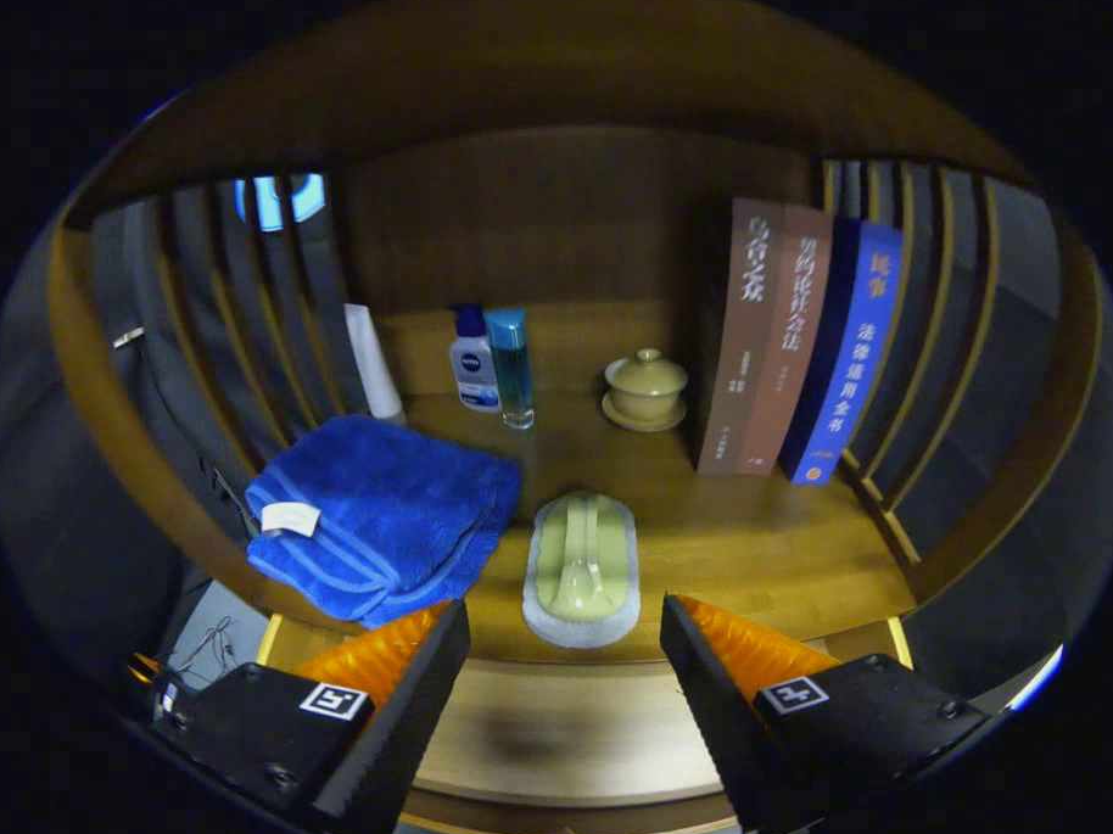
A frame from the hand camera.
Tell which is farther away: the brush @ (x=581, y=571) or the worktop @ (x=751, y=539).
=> the worktop
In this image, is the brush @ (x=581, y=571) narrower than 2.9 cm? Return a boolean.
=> false
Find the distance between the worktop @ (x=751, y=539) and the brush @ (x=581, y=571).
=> 15.0 cm
